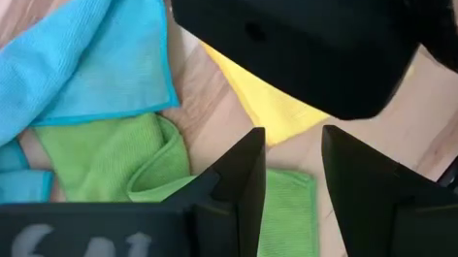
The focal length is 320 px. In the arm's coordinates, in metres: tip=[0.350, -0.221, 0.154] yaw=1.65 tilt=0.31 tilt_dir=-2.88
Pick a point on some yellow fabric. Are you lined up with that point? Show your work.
Yellow fabric: pixel (278, 112)
Going straight down, the gripper lands at: (286, 100)
Gap right in the image ≈ -0.007 m
Gap up in the image ≈ -0.009 m
Image right, in the arm's axes = (cos(yaw), sin(yaw)) = (cos(1.65), sin(1.65)) = (-0.079, 0.997)
Image up, in the arm's axes = (-sin(yaw), cos(yaw)) = (-0.997, -0.079)
Move = gap right * image right + gap up * image up = -0.007 * (-0.079, 0.997) + (-0.009) * (-0.997, -0.079) = (0.010, -0.006) m
Target = tip + move = (0.350, -0.221) + (0.010, -0.006) = (0.360, -0.227) m
Distance to move = sqrt(0.010^2 + (-0.006)^2) = 0.012 m
Lined up (within 0.02 m)? 0.012 < 0.02, so yes
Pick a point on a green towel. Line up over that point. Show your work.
Green towel: pixel (118, 158)
Going straight down, the gripper lands at: (286, 100)
Gap right in the image ≈ -0.138 m
Gap up in the image ≈ -0.047 m
Image right, in the arm's axes = (cos(yaw), sin(yaw)) = (cos(1.65), sin(1.65)) = (-0.079, 0.997)
Image up, in the arm's axes = (-sin(yaw), cos(yaw)) = (-0.997, -0.079)
Move = gap right * image right + gap up * image up = -0.138 * (-0.079, 0.997) + (-0.047) * (-0.997, -0.079) = (0.058, -0.134) m
Target = tip + move = (0.350, -0.221) + (0.058, -0.134) = (0.408, -0.355) m
Distance to move = sqrt(0.058^2 + (-0.134)^2) = 0.146 m
Lined up before the move (within 0.02 m)? 0.146 >= 0.02, so no
